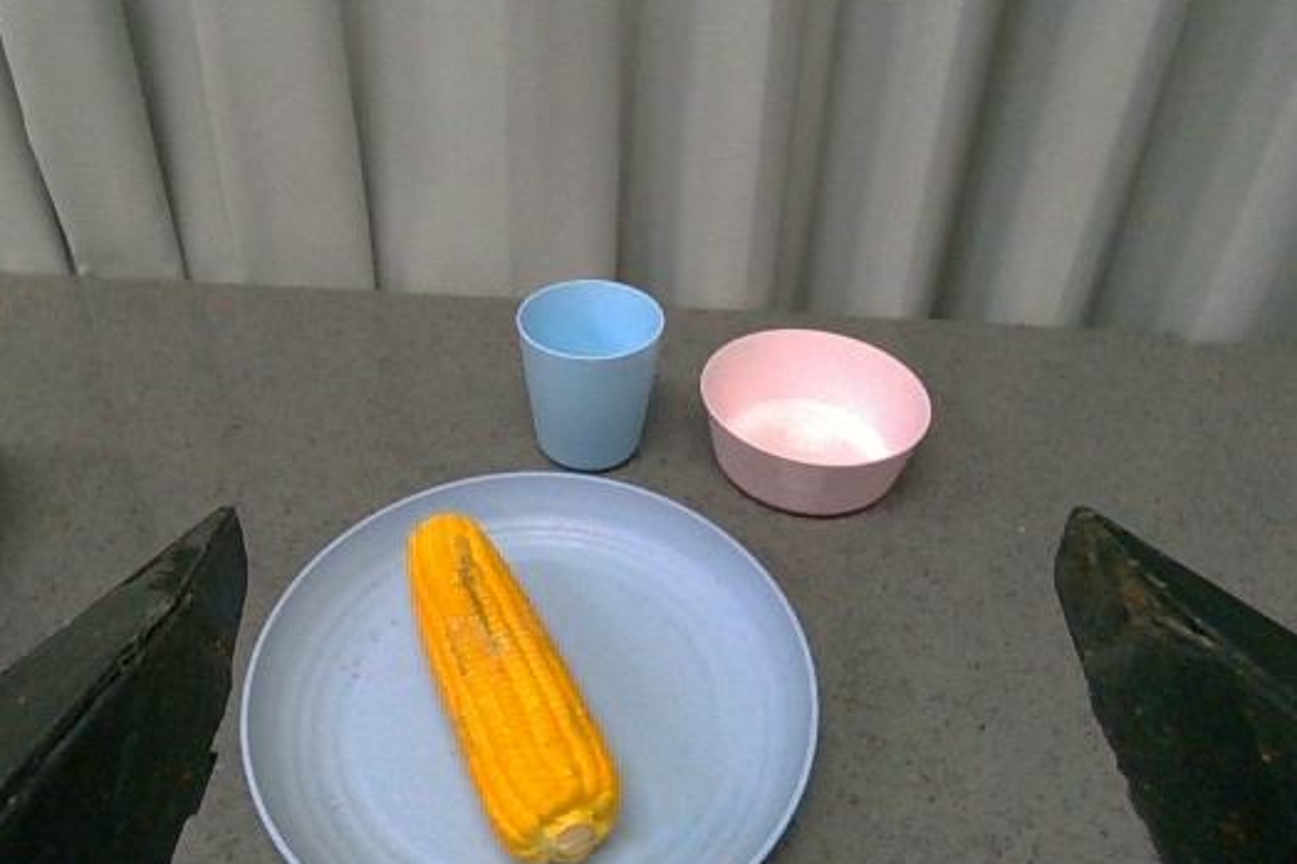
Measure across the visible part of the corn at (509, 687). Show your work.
Real span ≈ 4.6 cm
Edges: (448, 712), (565, 665)
Span in the image = √((565 - 448)² + (712 - 665)²) = 126 px
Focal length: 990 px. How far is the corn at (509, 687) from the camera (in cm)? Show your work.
Distance = focal length × real span / span in the image = 990 × 4.6 / 126 = 36.1 cm
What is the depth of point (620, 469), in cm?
54.1
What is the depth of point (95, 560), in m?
0.486
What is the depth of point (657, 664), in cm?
42.2
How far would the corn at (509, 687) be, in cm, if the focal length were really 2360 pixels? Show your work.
Distance = focal length × real span / span in the image = 2360 × 4.6 / 126 = 86.2 cm
